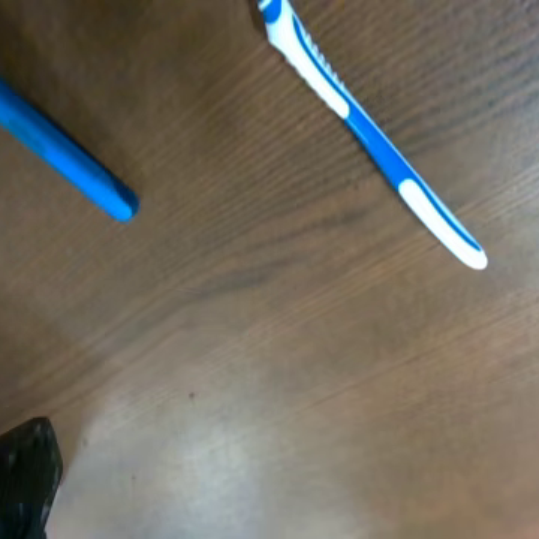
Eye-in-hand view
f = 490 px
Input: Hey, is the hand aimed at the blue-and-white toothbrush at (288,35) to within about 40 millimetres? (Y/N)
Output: N
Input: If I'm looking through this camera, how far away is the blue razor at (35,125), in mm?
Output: I'd say 175 millimetres.
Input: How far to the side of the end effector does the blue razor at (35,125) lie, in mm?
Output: It's 94 millimetres left.
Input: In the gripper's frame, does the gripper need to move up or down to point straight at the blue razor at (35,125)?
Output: It's up in the gripper's frame.
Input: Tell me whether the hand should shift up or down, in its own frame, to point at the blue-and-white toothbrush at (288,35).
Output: Go up.
